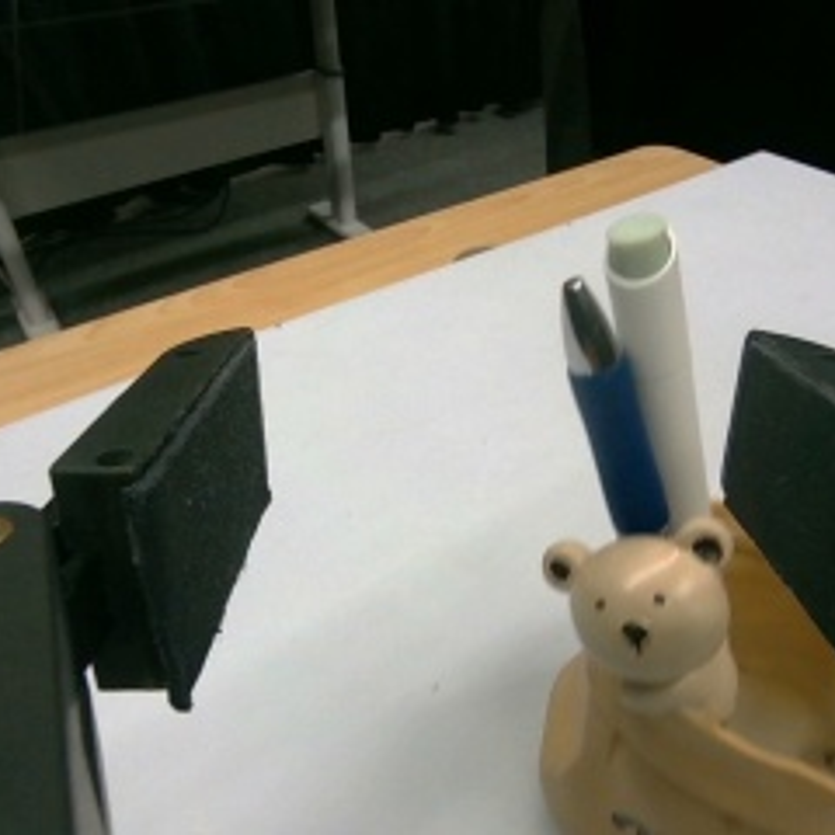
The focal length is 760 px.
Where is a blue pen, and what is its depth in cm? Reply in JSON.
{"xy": [600, 374], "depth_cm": 13.5}
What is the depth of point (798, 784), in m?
0.130
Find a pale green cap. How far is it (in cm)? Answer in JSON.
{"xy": [638, 234], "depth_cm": 13.0}
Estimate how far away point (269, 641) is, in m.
0.242
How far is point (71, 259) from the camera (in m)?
1.799
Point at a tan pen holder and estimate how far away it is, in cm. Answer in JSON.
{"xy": [673, 784], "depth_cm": 14.8}
